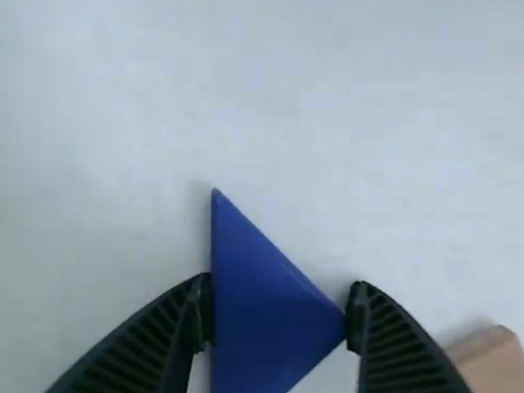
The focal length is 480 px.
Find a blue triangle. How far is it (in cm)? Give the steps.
Position in the image: (258, 308)
Edges: (212, 322), (344, 322)
Apparent size = 344 - 212 = 132 px
Real size: about 3.4 cm
Depth = focal length * real size / apparent size = 480 * 3.4 / 132 = 12.4 cm
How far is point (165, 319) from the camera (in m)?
0.106
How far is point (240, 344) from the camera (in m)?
0.124
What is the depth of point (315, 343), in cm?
12.4
